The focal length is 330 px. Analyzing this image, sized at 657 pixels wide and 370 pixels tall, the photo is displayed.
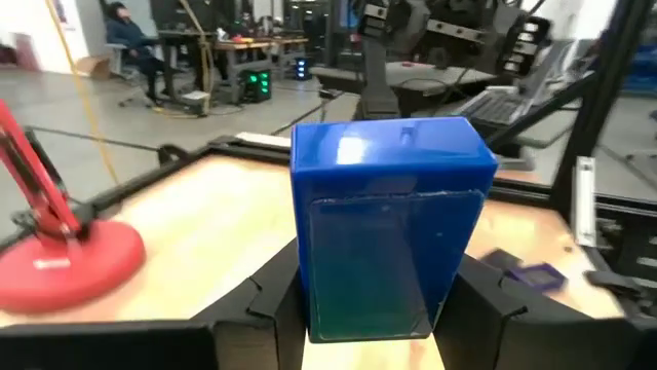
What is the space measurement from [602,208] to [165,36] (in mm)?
4751

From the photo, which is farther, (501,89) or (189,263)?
(501,89)

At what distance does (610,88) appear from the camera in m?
0.501

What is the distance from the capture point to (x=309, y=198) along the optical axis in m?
0.060

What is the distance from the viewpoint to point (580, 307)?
15.01 inches

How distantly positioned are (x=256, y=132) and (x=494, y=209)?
342.0 centimetres

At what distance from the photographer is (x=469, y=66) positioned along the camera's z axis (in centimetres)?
33.6

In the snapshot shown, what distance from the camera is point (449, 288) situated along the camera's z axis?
0.255 ft

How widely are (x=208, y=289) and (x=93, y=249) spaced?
15.0 centimetres

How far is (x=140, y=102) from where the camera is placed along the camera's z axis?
4628 millimetres

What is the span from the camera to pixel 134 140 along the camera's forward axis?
10.855ft

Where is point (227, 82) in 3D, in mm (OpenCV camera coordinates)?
(-1529, -1554, 4878)

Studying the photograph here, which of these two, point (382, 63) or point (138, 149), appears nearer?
point (382, 63)

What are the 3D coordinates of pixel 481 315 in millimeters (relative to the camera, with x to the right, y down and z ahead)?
(30, 25, 65)

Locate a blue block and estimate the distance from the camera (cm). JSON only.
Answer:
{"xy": [388, 226], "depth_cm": 6.5}

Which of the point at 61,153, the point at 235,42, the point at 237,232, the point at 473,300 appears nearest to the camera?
the point at 473,300

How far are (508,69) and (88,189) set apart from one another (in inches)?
109.20

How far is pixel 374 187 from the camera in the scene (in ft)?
0.195
